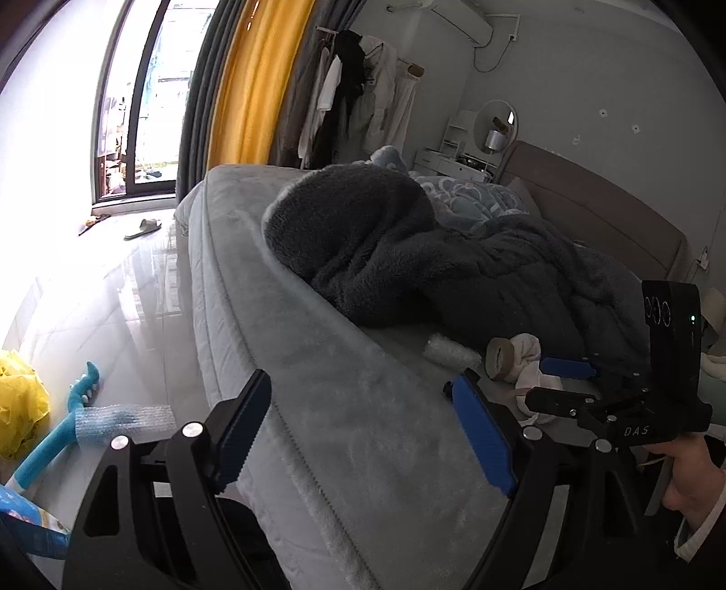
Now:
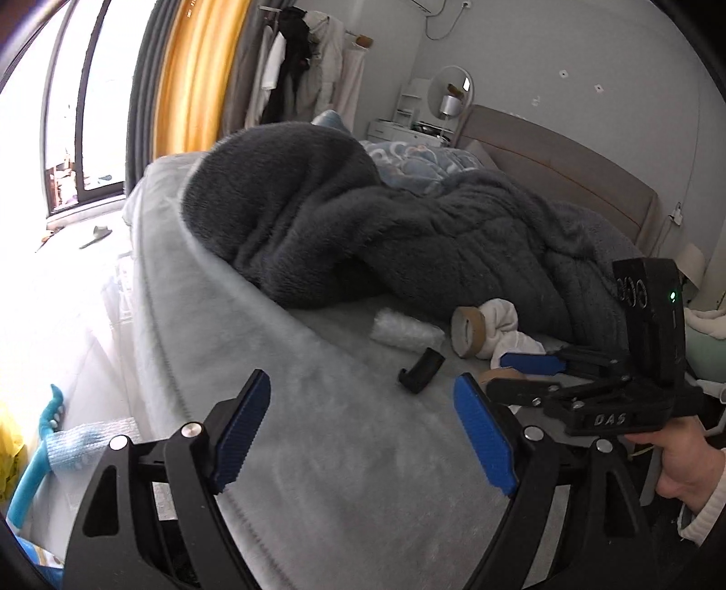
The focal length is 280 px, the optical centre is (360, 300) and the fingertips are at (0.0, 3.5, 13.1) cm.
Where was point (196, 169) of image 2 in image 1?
[285, 196]
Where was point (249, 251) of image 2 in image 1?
[327, 273]
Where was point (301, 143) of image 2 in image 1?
[379, 187]
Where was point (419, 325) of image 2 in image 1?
[462, 349]
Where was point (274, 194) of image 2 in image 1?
[355, 229]
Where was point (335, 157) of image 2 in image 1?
[404, 200]
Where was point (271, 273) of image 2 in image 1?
[348, 294]
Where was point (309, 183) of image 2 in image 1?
[384, 223]
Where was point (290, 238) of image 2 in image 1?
[369, 269]
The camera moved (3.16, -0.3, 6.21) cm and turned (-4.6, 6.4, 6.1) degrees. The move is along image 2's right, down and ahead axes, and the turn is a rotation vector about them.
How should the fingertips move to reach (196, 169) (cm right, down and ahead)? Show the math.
Match in image 1: (285, 196)
Lens distortion: too large to triangulate
Depth: about 23.2 cm
Right of the camera: about -17.2 cm
Down from the camera: about -13.7 cm
From the fingertips = (right, down, depth) - fingertips = (-17.2, -13.7, 23.2) - (0.0, 3.5, 13.1) = (-17.2, -17.2, 10.1) cm
Between the fingers? no
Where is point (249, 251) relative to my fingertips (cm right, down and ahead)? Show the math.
Match in image 1: (327, 273)
Lens distortion: too large to triangulate
Depth: about 26.7 cm
Right of the camera: about -11.4 cm
Down from the camera: about -5.0 cm
From the fingertips = (right, down, depth) - fingertips = (-11.4, -5.0, 26.7) - (0.0, 3.5, 13.1) = (-11.4, -8.5, 13.6) cm
Between the fingers? no
